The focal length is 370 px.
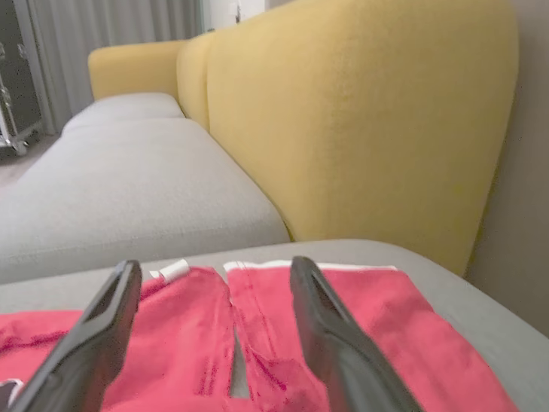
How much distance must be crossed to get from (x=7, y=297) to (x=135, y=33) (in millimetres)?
3351

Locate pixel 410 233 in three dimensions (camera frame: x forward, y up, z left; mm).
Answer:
(641, -47, -216)

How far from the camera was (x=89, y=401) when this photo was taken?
66 millimetres

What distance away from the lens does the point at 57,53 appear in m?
2.989

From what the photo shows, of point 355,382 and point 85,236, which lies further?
point 85,236

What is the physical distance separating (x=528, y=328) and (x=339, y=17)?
16.92 inches

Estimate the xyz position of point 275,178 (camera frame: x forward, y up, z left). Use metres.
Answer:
(0.744, 0.052, 0.001)

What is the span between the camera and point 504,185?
666mm

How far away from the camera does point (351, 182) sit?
1.916 ft

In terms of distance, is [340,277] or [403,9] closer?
[340,277]

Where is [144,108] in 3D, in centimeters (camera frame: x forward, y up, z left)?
(186.2, 49.6, 65.8)

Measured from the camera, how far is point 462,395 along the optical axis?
0.764 ft

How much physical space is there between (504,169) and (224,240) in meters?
0.461

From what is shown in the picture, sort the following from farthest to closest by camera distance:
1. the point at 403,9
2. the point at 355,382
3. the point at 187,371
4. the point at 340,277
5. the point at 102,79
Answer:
the point at 102,79 > the point at 403,9 > the point at 340,277 > the point at 187,371 > the point at 355,382

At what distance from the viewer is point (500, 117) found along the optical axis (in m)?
0.610

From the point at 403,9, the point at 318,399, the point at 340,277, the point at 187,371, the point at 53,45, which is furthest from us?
the point at 53,45

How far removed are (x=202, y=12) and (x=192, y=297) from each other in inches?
136.30

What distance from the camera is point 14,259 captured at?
1.643 feet

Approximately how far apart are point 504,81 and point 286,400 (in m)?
0.573

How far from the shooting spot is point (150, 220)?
1.910 ft

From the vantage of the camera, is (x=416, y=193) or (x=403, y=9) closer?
(x=403, y=9)

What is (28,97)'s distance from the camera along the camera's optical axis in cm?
265.3

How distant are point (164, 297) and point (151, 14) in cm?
346.0
